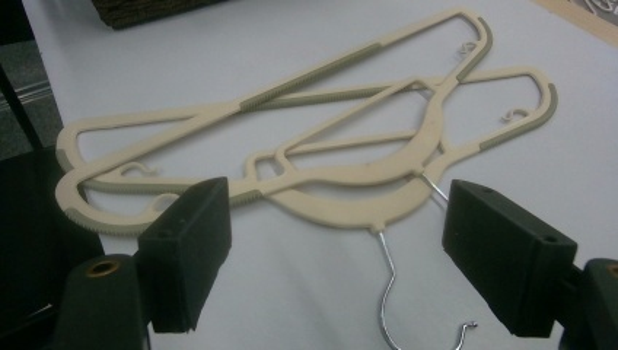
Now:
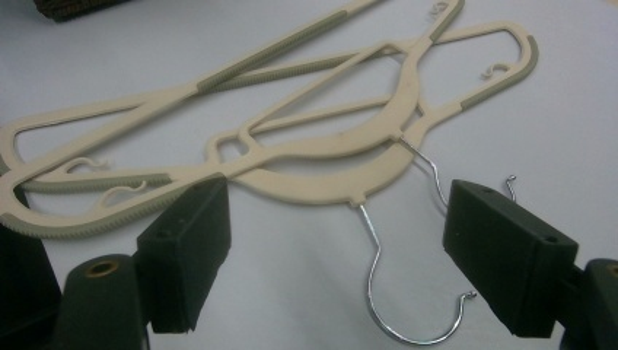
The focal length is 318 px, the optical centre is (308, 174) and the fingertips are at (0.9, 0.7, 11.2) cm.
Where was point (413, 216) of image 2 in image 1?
[426, 247]
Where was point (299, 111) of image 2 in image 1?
[331, 138]
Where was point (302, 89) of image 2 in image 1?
[335, 117]
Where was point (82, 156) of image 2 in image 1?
[135, 161]
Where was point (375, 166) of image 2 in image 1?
[396, 198]
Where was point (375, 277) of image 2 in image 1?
[388, 300]
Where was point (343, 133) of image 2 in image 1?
[369, 163]
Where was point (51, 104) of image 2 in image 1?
[109, 108]
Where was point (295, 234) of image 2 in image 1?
[319, 254]
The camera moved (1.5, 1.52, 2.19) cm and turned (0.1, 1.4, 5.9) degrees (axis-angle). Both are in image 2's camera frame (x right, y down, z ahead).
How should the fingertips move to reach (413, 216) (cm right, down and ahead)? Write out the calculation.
Same point in image 1: (426, 247)
Lens distortion: small
Without the rotation = (426, 247) rotated by (-0.1, -1.4, -5.9) degrees = (424, 235)
Parallax in y = 235 − 216 = 19 px
Pixels from centre = 235 − 174 = 61 px
Depth = (focal length × move down − pixels from centre × move ahead) ÷ parallax = (318 × 1.52 − 61 × 2.19) ÷ 19 = (483.36 − 133.59) ÷ 19 = 349.77 ÷ 19 = 18.4 cm
Right of the camera = (x − centre x) × depth ÷ focal length = (413 − 308) × 18.4 ÷ 318 = 6.1 cm
Down from the camera = (y − centre y) × depth ÷ focal length = (216 − 174) × 18.4 ÷ 318 = 2.4 cm
Offset = (right, down, depth) − fingertips = (6.1, 2.4, 18.4) − (0.9, 0.7, 11.2) = (5.2, 1.7, 7.2) cm
If I closed now, would that point be between the fingertips? no
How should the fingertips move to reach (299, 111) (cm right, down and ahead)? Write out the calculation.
Same point in image 1: (331, 138)
Lens distortion: small
Without the rotation = (331, 138) rotated by (-0.1, -1.4, -5.9) degrees = (319, 137)
Parallax in y = 137 − 111 = 26 px
Pixels from centre = 137 − 174 = -37 px
Depth = (focal length × move down − pixels from centre × move ahead) ÷ parallax = (318 × 1.52 − (-37) × 2.19) ÷ 26 = (483.36 − (-81.03)) ÷ 26 = 564.39 ÷ 26 = 21.7 cm
Right of the camera = (x − centre x) × depth ÷ focal length = (299 − 308) × 21.7 ÷ 318 = -0.6 cm
Down from the camera = (y − centre y) × depth ÷ focal length = (111 − 174) × 21.7 ÷ 318 = -4.3 cm
Offset = (right, down, depth) − fingertips = (-0.6, -4.3, 21.7) − (0.9, 0.7, 11.2) = (-1.5, -5.0, 10.5) cm
If I closed now, would that point be between the fingertips? no
